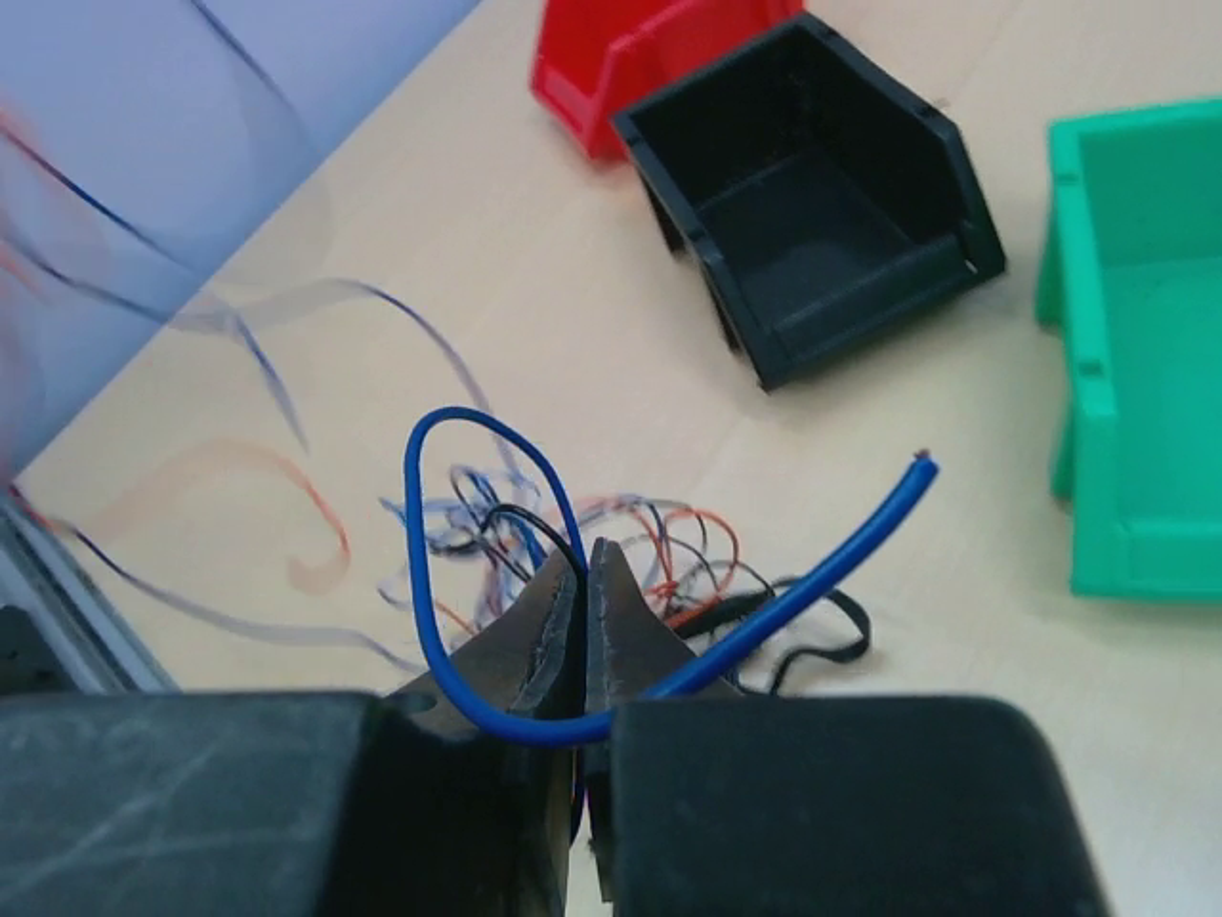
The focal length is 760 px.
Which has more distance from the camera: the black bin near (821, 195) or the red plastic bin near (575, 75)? the red plastic bin
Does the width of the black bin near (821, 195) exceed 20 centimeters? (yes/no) no
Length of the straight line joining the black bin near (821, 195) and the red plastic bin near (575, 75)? 0.232 meters
